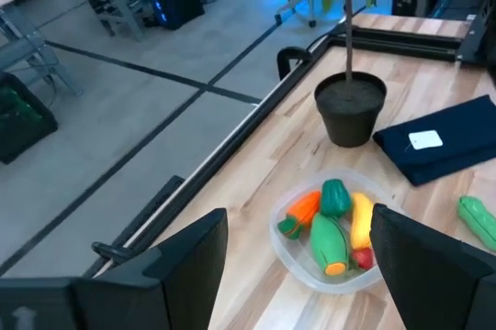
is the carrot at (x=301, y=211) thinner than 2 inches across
yes

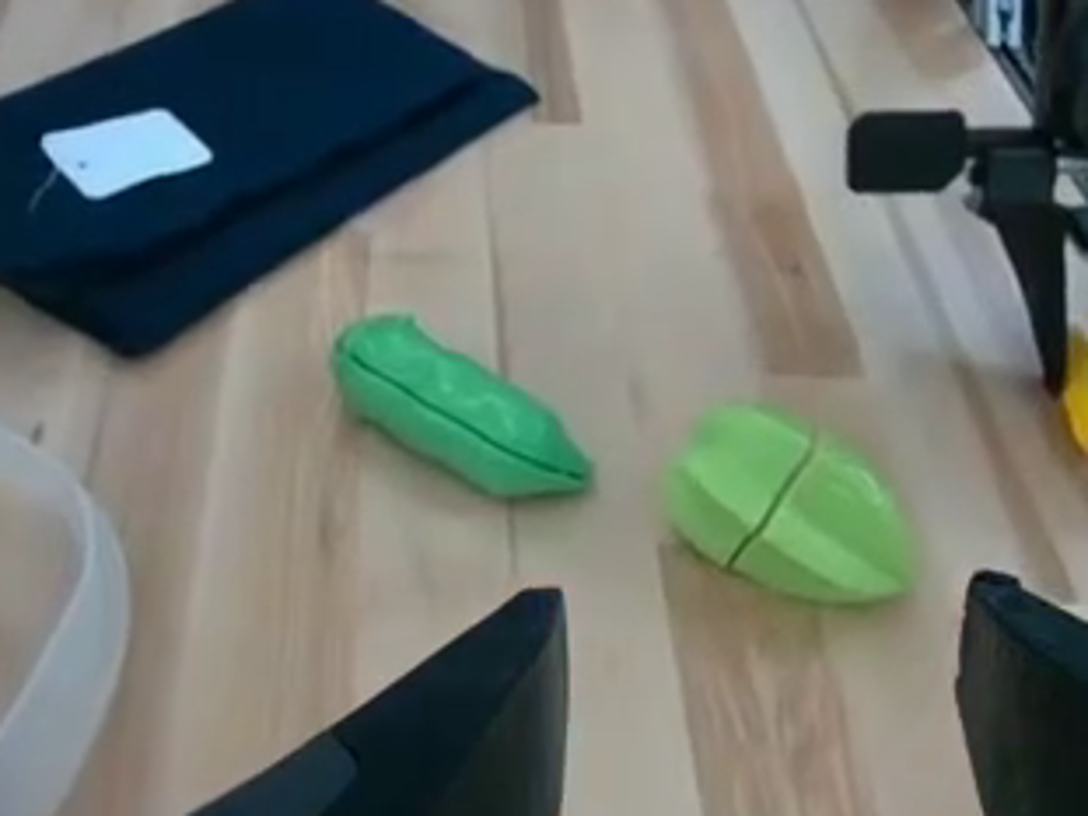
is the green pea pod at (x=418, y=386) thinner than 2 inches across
yes

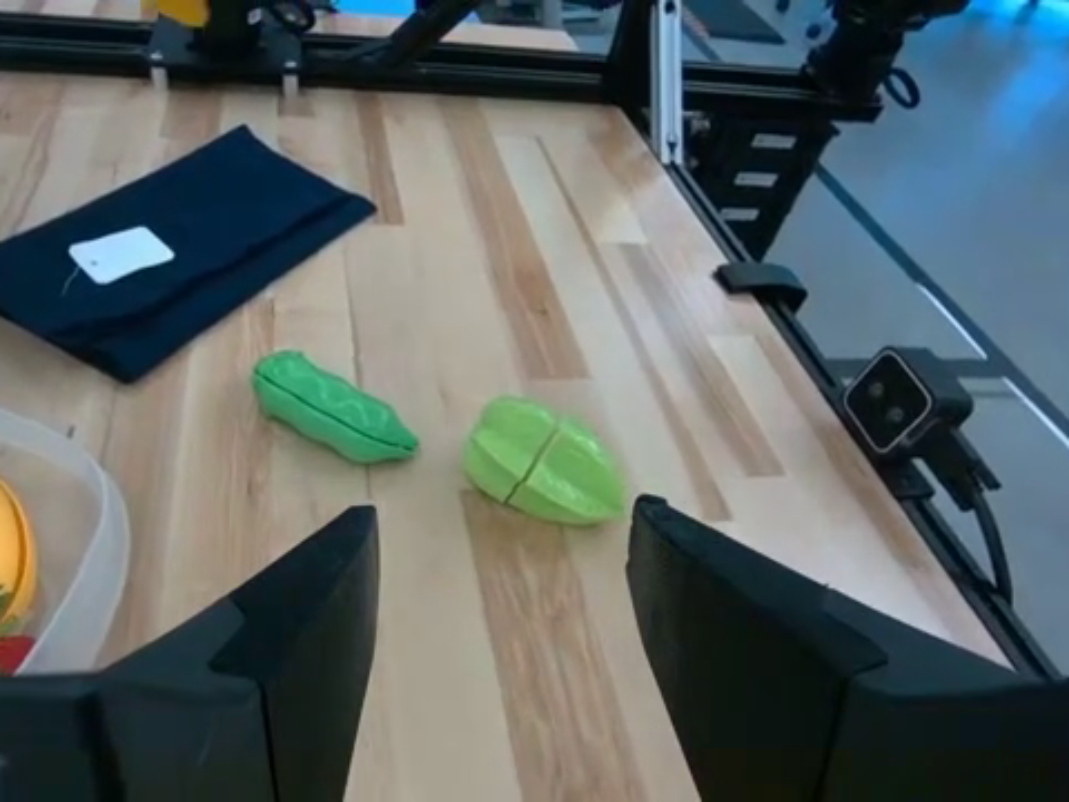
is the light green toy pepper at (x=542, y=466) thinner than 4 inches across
yes

